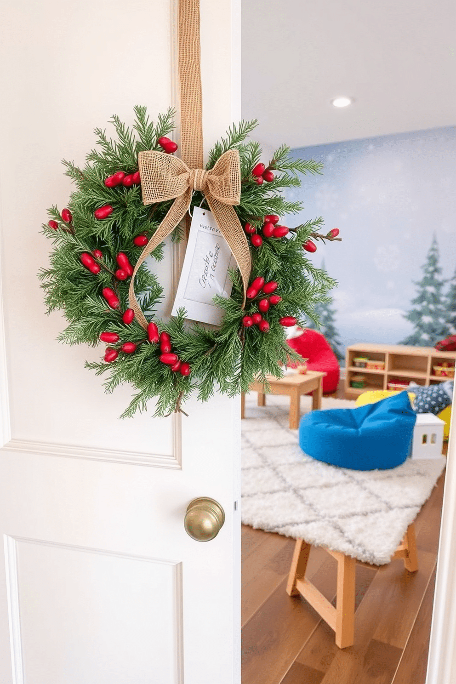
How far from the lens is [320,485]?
2.83 metres

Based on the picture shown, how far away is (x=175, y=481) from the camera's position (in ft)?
2.96

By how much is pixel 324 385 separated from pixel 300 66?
3087 mm

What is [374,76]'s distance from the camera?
12.4ft

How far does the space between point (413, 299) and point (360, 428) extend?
2.83 m

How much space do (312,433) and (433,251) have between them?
318 cm

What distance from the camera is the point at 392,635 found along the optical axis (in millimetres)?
1868

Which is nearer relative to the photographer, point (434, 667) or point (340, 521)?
point (434, 667)

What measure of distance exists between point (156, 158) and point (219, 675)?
0.94 meters

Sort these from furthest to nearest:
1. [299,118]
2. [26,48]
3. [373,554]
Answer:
[299,118]
[373,554]
[26,48]

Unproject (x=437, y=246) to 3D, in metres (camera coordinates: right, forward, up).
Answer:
(2.32, 5.27, 1.05)

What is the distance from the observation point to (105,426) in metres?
0.95

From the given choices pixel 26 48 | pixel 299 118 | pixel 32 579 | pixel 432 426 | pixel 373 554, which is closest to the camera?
pixel 26 48

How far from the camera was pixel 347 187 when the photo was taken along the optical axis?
18.7 feet

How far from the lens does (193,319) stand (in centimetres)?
80

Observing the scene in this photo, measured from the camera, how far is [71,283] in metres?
0.76

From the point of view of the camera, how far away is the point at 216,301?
0.75m

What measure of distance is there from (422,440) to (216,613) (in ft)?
9.39

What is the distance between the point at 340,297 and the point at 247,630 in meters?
4.51

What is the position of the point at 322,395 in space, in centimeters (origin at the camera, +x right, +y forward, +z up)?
(99, 501, -56)

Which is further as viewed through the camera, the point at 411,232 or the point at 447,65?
the point at 411,232

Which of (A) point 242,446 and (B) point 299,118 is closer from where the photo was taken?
(A) point 242,446

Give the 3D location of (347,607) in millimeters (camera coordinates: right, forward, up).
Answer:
(445, 1778, -989)
